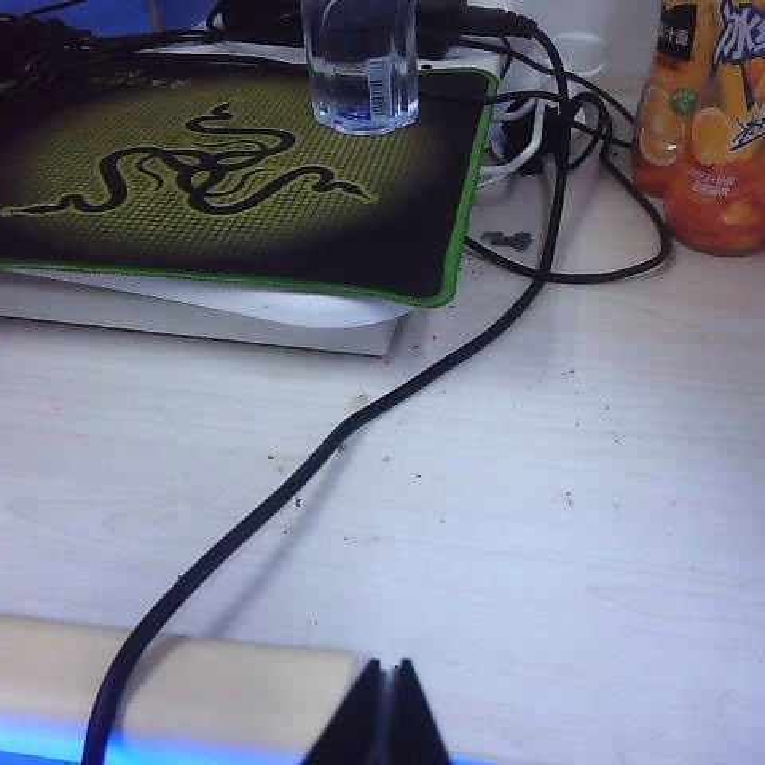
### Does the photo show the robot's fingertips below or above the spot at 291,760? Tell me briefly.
In the photo, the robot's fingertips are above the spot at 291,760.

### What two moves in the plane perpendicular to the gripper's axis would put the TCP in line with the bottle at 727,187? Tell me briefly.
Shift 150 mm right and 36 mm down.

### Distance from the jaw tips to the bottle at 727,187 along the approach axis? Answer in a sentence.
The fingertips would come level with the bottle at 727,187 after a forward move of 334 mm.

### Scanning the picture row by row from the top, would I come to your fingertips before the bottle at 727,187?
No.

